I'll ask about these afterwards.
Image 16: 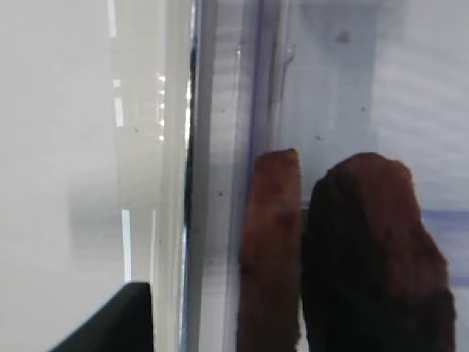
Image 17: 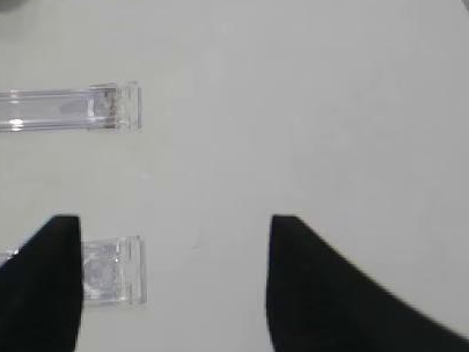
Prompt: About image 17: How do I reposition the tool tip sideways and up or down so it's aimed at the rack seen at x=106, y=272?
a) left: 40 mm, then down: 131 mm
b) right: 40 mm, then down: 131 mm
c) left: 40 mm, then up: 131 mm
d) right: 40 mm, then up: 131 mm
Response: a

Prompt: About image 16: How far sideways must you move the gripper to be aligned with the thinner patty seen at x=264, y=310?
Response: right: 6 mm

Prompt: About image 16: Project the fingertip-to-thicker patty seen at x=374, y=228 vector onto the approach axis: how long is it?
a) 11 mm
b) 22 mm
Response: a

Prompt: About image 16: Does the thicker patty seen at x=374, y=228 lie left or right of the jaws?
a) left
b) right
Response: b

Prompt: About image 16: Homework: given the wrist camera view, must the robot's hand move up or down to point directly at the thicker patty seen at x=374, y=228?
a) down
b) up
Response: b

